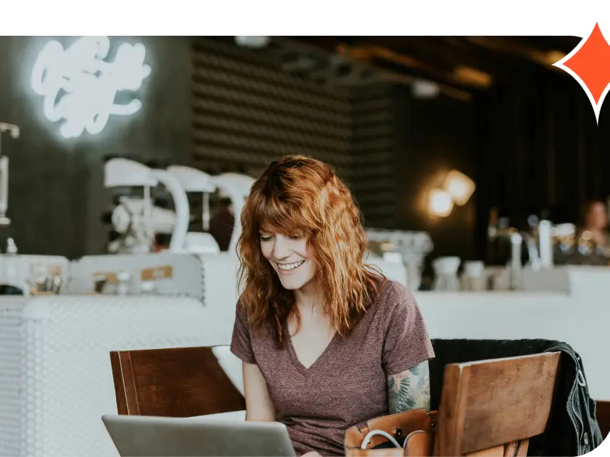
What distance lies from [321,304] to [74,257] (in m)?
4.39

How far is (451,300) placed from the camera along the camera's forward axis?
3303mm

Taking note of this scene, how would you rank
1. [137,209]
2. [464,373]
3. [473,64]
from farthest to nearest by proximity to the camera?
[473,64]
[137,209]
[464,373]

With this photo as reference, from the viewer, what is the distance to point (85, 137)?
600cm

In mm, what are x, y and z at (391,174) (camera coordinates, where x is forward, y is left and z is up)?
(9172, -1037, 648)

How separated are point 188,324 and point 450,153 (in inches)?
300

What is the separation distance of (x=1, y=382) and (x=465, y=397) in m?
1.28

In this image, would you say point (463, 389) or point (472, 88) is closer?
point (463, 389)

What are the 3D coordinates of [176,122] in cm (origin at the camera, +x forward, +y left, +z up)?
(673, 113, 93)

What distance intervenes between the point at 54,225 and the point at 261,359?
436 cm

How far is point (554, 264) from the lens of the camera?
5.27m

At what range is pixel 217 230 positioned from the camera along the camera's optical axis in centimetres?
301

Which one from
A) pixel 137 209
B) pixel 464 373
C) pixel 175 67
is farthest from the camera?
pixel 175 67

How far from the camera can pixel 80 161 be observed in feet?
19.6

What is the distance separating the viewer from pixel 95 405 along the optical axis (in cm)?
210

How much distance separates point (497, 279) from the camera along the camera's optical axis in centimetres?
525

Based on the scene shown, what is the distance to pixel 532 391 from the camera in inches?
57.7

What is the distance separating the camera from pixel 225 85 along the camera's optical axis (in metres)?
7.30

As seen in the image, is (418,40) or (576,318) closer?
(576,318)

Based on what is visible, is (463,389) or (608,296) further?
(608,296)

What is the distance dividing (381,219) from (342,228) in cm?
737

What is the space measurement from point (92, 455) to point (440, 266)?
305 centimetres

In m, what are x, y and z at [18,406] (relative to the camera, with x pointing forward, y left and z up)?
(1.94, 0.73, -0.45)
